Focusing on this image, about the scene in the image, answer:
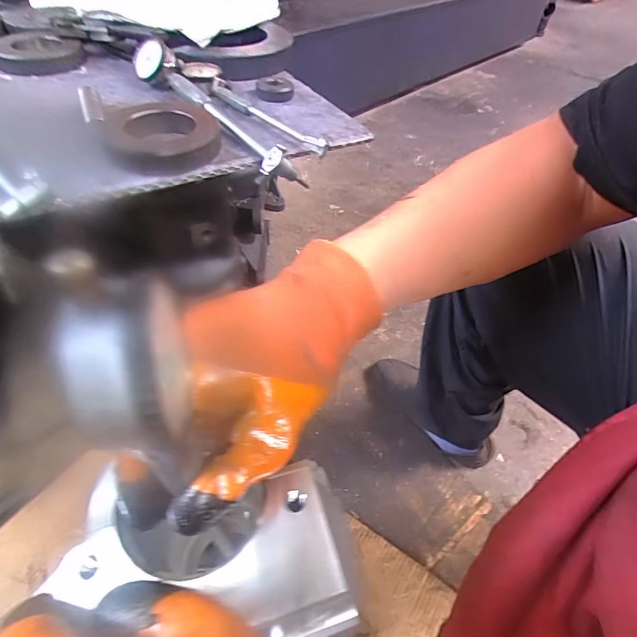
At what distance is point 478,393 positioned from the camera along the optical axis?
0.55 metres

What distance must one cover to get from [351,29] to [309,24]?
6.28 inches

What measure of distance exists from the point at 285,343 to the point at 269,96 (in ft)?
1.55

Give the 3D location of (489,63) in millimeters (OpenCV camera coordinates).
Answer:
(880, -1318, 2087)

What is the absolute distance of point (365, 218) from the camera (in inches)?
48.71

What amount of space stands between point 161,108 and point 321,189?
0.89 metres

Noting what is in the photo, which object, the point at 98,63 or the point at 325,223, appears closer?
the point at 98,63

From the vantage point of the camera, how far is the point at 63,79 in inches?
21.71

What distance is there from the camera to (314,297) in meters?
0.21

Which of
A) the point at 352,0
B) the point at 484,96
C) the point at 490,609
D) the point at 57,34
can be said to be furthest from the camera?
the point at 484,96

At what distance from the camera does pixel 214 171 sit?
42.8cm

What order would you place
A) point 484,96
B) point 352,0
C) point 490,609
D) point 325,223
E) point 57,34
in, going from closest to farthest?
1. point 490,609
2. point 57,34
3. point 325,223
4. point 352,0
5. point 484,96

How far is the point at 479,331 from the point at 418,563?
0.38m

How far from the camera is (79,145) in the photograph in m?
0.42

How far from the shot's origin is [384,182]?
1.39m

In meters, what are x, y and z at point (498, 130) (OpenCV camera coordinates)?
(0.782, -0.816, 1.753)

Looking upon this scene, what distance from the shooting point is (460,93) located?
1.86 m

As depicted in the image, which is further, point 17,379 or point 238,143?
point 17,379

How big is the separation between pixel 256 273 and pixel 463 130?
1210mm

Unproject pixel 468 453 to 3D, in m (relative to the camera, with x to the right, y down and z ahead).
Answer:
(0.250, 0.225, 0.674)

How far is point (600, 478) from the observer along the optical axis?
12.53 inches

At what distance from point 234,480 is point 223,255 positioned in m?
0.44

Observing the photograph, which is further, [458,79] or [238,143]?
[458,79]
